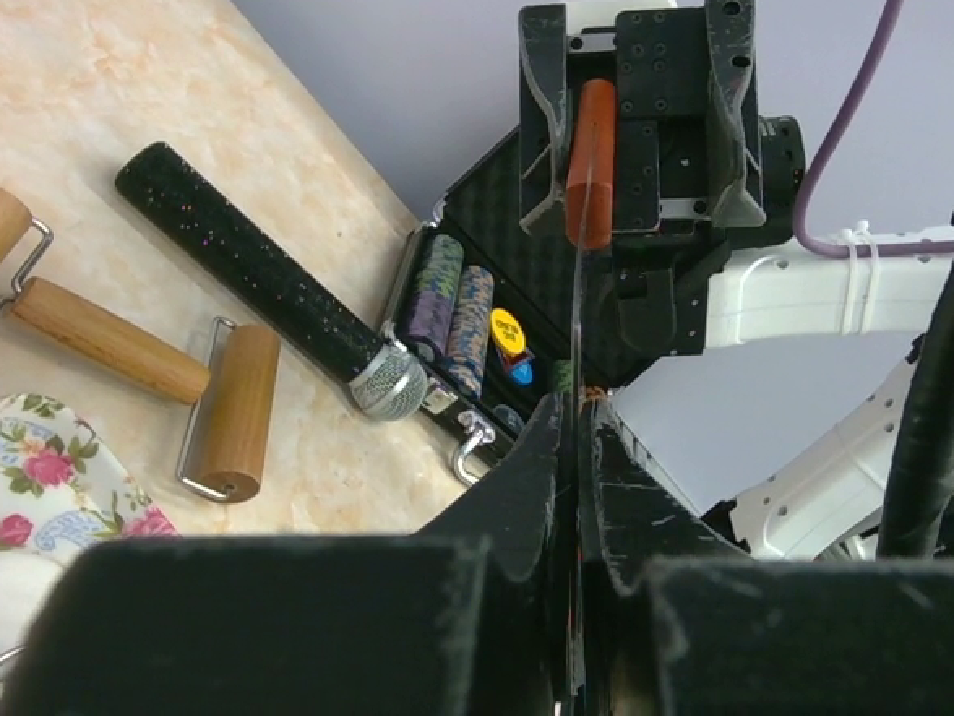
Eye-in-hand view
**Question:** Which vertical line of a 3x3 composition grid lies closer to the floral tray at (0, 479): left or right?
**Answer:** left

**Question:** Swinging the camera right or left: which one points it more at the floral tray at (0, 479)?
**Answer:** left

**Question:** Panning which way, right or left, would carry the black microphone at (163, 184) out of view before it ever reaches the centre?
**Answer:** right

**Question:** Is the black microphone at (163, 184) farther from the left or right edge of the photo?
**Answer:** right

